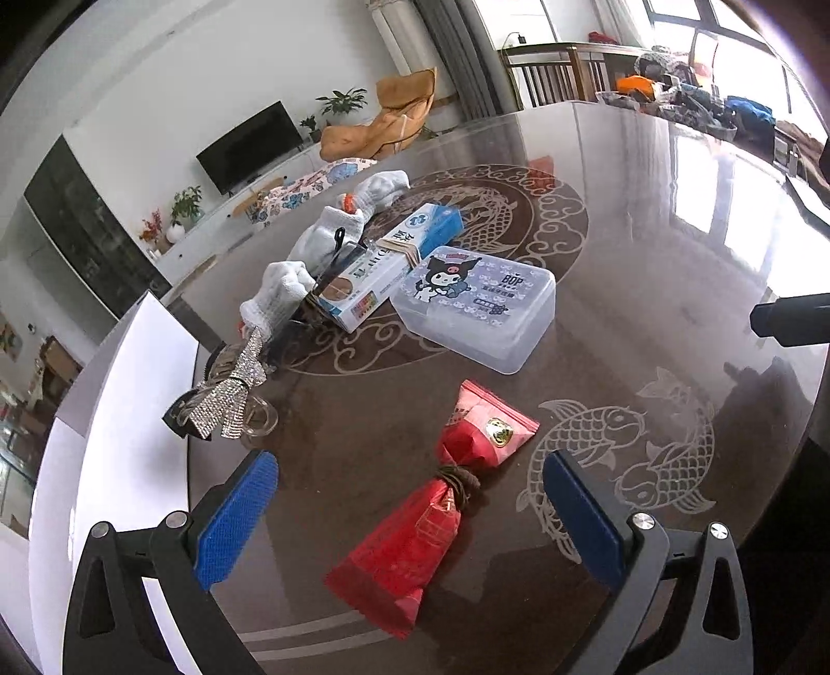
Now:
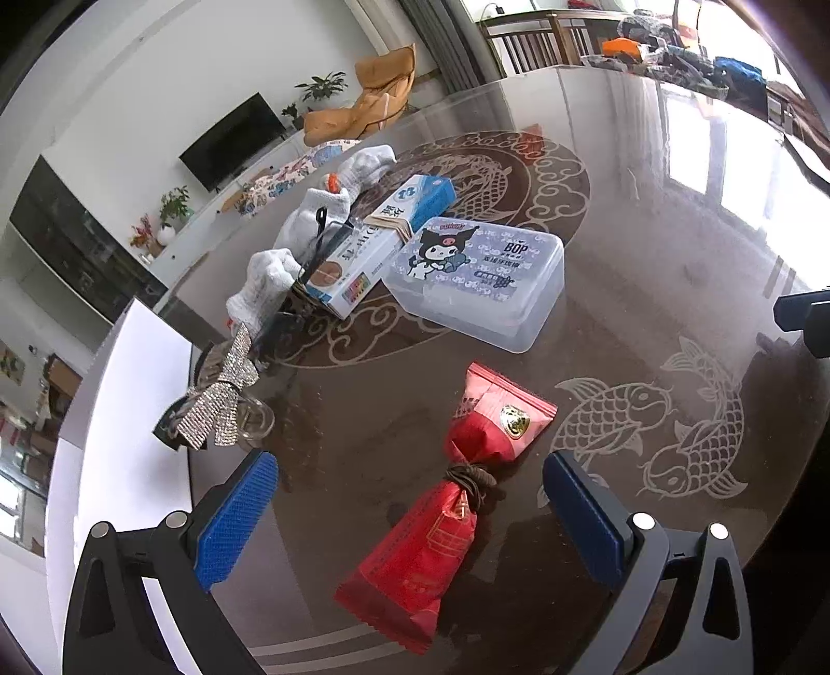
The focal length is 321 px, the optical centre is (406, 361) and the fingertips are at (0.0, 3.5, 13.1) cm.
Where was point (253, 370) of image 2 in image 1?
[262, 371]
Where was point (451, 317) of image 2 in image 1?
[449, 338]
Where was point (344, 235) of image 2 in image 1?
[357, 254]
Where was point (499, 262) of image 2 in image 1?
[496, 291]
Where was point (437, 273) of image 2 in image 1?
[440, 297]
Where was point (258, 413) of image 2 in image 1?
[262, 412]
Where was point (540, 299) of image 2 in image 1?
[531, 328]
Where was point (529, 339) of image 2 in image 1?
[518, 362]
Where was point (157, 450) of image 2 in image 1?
[160, 441]
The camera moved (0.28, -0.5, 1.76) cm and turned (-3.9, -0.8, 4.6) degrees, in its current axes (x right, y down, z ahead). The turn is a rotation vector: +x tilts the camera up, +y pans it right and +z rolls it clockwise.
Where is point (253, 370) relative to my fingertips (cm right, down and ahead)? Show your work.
Same point in image 1: (262, 371)
Lens distortion: too large to triangulate
Estimated depth ≈ 20.4 cm
Right of the camera ≈ -10.5 cm
Down from the camera ≈ 0.6 cm
From the fingertips = (right, down, depth) - fingertips = (-10.5, 0.6, 20.4) - (0.0, 3.5, 13.1) = (-10.5, -2.9, 7.3) cm
Between the fingers? no
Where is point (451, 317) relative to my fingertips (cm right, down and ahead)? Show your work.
Same point in image 1: (449, 338)
Lens distortion: small
Corrected for the turn = (449, 338) rotated by (3.9, 0.8, -4.6) degrees = (451, 312)
Disparity in y = 312 - 317 = -5 px, too small to triangulate
Estimated depth ≈ 16.4 cm
Right of the camera = (x - centre x) × depth / focal length = (451 - 406) × 16.4 / 321 = 2.3 cm
Down from the camera = (y - centre y) × depth / focal length = (317 - 361) × 16.4 / 321 = -2.2 cm
From the fingertips = (right, down, depth) - fingertips = (2.3, -2.2, 16.4) - (0.0, 3.5, 13.1) = (2.3, -5.7, 3.3) cm
Between the fingers? no
